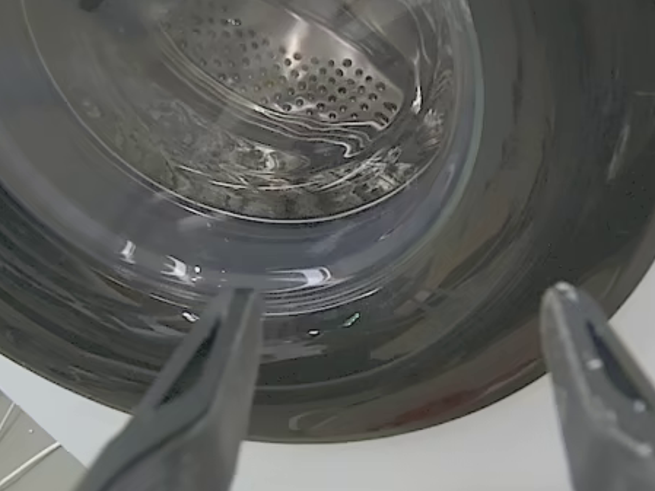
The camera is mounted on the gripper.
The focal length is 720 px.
> Identify the one closer to the camera: the point at [442, 172] or the point at [324, 248]. Answer in a sentence.
Comparing the point at [442, 172] with the point at [324, 248], the nearer to the camera is the point at [442, 172].
> how far the point at [324, 248] from the point at [345, 487]
[meters] Answer in a sentence.
The direct distance between the point at [324, 248] and the point at [345, 487] works out to 0.234 meters.
> Estimate the camera's range to the point at [374, 356]. [meters] Tell me briefly.
The depth of the point at [374, 356] is 0.439 meters.
> Where along the depth axis is the point at [345, 487], counting from the camera (meters)? Tell me briefly.
The point at [345, 487] is at a depth of 0.586 meters.
